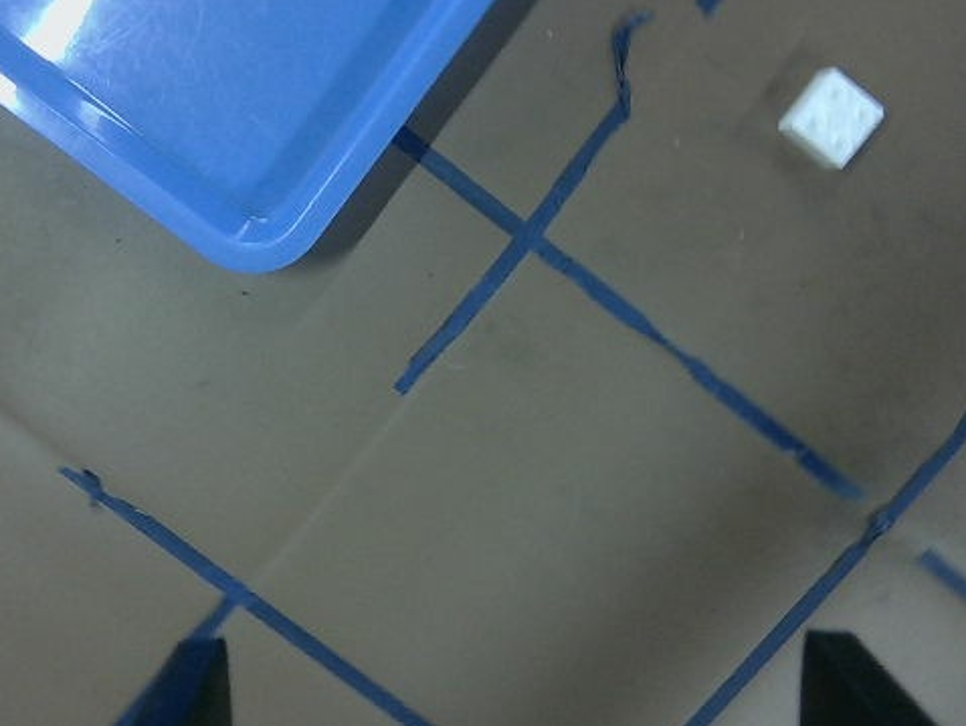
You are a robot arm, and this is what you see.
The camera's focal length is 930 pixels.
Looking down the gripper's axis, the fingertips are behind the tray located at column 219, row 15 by 307 millimetres.
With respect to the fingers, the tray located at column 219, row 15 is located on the left.
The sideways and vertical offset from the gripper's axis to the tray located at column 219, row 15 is 120 millimetres to the left and 176 millimetres up.
